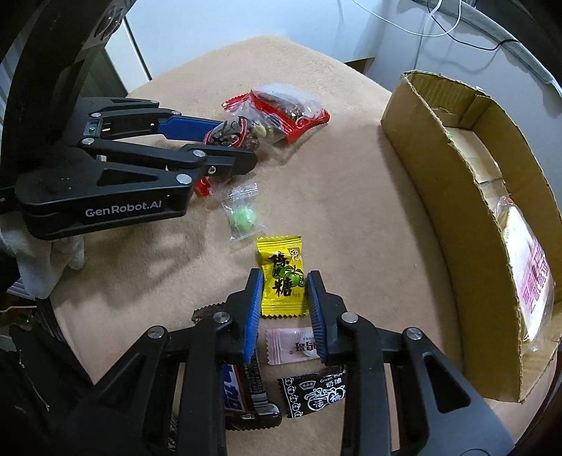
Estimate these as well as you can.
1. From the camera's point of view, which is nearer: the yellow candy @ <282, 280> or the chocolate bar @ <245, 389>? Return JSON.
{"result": "chocolate bar"}
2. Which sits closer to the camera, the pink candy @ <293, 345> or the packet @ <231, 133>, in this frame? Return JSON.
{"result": "pink candy"}
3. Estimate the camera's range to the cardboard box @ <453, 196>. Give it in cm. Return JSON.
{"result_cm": 10.0}
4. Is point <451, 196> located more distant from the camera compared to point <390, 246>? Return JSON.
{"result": false}
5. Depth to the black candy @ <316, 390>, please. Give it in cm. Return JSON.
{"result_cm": 9.0}
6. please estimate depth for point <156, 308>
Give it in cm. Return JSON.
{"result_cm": 11.6}
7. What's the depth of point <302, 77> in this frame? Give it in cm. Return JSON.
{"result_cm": 20.6}
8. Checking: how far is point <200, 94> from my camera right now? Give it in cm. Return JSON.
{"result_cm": 19.9}
